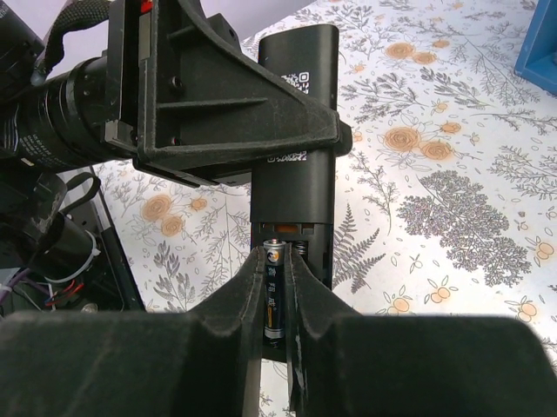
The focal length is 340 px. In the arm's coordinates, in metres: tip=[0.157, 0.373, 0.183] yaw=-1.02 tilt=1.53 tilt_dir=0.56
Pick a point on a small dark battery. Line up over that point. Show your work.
Small dark battery: at (273, 247)
Spot straight below the gripper: (275, 256)
Gap right in the image ~ 0.001 m
Gap up in the image ~ -0.002 m
Image right, in the arm's axes = (cos(yaw), sin(yaw)) = (cos(-1.02), sin(-1.02)) = (0.523, -0.852)
Image up, in the arm's axes = (-sin(yaw), cos(yaw)) = (0.852, 0.523)
Move = gap right * image right + gap up * image up = 0.001 * (0.523, -0.852) + (-0.002) * (0.852, 0.523) = (-0.001, -0.002) m
Goal = tip + move = (0.157, 0.373) + (-0.001, -0.002) = (0.156, 0.371) m
Length of the move = sqrt((-0.001)**2 + (-0.002)**2) = 0.002 m
Lined up to begin with (within 0.02 m)? 0.002 < 0.02, so yes
